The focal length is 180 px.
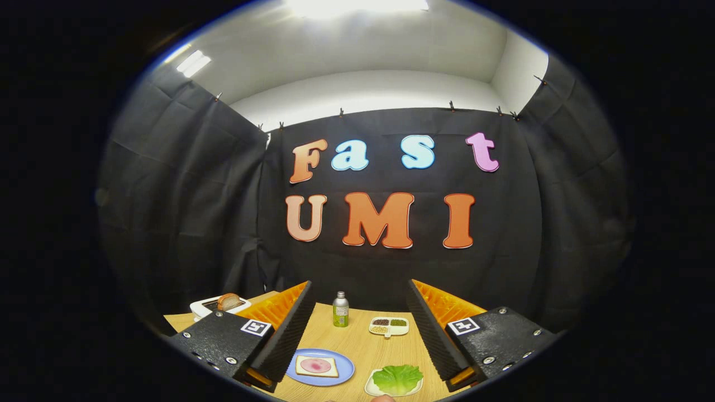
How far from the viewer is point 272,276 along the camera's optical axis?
1.118 m

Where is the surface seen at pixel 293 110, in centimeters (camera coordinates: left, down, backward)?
(73.3, -120.3, -159.7)

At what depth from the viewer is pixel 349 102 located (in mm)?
1447

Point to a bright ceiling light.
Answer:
(357, 6)

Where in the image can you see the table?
(362, 347)

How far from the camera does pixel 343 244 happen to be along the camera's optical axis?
98.7cm

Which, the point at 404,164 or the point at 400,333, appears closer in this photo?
the point at 400,333

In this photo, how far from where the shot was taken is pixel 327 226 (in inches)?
40.97

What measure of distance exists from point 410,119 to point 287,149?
0.953m

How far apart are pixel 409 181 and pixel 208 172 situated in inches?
48.40

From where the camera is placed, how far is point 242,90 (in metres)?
1.739

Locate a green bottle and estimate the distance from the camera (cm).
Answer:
(341, 310), 59.0 cm

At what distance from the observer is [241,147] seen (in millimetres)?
1106

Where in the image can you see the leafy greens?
(397, 378)

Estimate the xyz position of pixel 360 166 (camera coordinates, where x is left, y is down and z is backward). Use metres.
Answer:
(0.012, -0.286, -1.058)

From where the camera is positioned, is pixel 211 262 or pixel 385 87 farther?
pixel 385 87

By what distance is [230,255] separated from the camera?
3.106ft

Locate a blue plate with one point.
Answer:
(343, 373)

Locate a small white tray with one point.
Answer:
[371,389]

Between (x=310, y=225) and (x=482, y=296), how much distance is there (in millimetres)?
1094

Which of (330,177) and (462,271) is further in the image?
(330,177)

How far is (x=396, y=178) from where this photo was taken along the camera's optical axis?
3.193 ft

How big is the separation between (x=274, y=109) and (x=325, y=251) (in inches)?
77.48
